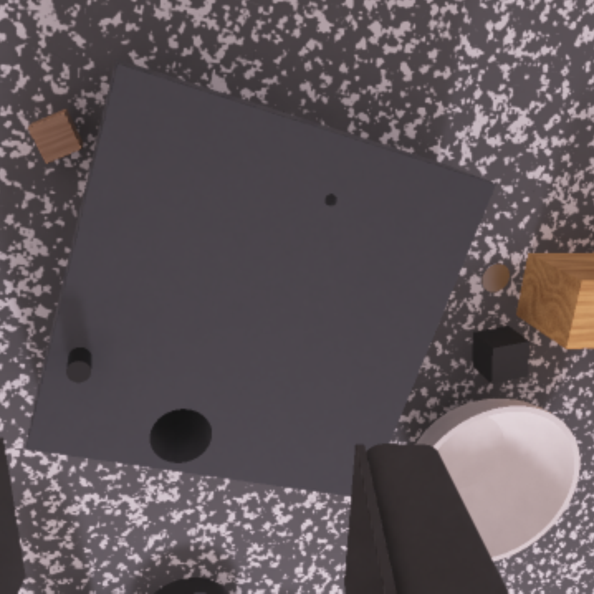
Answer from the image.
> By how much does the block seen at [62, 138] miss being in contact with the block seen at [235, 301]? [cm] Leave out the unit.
0.7
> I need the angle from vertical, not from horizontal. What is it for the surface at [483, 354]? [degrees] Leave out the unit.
1
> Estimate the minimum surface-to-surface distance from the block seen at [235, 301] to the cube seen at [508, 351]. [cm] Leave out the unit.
7.8
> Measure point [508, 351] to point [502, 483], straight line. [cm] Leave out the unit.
12.9
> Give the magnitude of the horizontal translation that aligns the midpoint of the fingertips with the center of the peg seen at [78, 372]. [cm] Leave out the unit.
11.1
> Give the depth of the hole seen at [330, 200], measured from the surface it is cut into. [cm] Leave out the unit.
0.4
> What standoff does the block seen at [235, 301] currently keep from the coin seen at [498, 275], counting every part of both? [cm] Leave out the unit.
6.5
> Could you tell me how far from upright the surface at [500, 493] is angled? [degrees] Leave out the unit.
43
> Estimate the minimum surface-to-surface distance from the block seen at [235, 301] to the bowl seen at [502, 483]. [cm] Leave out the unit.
4.2
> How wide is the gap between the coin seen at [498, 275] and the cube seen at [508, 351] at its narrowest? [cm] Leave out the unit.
3.0
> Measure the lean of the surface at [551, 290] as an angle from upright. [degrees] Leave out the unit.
0
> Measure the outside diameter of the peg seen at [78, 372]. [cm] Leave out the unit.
1.3
